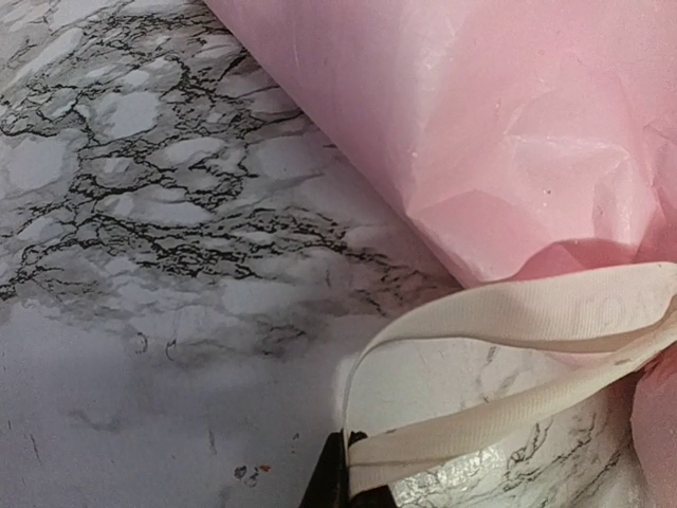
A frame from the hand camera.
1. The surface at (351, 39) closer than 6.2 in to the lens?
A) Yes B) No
A)
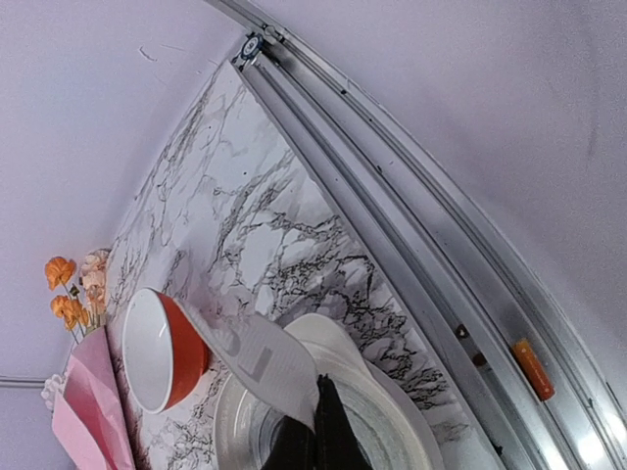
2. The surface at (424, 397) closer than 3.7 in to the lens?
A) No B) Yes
A)
